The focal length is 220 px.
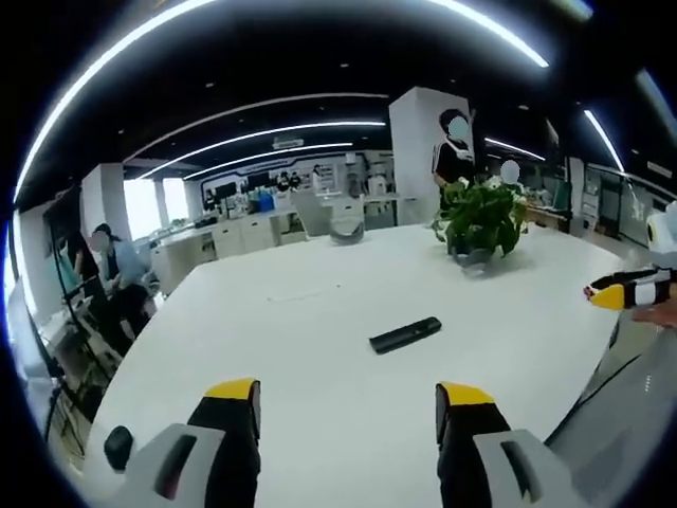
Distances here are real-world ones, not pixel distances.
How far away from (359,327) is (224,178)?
544.5 centimetres

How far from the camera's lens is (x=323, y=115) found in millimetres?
3479

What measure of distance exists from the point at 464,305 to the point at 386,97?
13.409 ft

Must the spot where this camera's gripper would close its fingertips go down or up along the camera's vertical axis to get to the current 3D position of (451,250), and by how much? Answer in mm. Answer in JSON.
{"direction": "up", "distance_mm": 120}

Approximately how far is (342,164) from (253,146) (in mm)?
2148

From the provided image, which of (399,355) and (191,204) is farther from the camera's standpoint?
(191,204)

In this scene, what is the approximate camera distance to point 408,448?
209mm

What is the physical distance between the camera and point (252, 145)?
4.18m

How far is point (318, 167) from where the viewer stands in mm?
4711

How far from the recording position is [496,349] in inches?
13.19

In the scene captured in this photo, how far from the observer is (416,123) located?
222.2 centimetres

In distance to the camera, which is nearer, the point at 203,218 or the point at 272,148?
the point at 203,218

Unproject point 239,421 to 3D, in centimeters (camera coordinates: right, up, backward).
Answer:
(-4.3, -5.9, -6.5)

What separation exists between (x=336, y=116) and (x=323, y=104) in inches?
19.82

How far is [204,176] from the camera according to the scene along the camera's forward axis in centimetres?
425.2

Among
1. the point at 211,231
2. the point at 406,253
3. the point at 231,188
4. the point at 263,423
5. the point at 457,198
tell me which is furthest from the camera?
the point at 231,188

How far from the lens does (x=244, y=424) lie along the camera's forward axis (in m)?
0.06

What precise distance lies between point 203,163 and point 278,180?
2078 mm

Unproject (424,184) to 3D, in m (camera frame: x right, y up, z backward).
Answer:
(0.910, 1.037, -2.470)

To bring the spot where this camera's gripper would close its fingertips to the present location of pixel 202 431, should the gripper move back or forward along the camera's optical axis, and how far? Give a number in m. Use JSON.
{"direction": "back", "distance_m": 0.073}

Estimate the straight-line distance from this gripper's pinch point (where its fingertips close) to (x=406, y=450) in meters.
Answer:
0.21

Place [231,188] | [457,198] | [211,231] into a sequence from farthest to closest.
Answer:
[231,188]
[211,231]
[457,198]

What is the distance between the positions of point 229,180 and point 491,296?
5521 mm

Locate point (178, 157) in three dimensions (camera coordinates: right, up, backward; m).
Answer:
(-3.613, 2.385, -3.227)

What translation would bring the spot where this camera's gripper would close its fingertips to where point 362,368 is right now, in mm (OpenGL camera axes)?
(24, -117, -232)

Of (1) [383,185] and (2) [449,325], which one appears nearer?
(2) [449,325]

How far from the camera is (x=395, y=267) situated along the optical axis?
0.74m
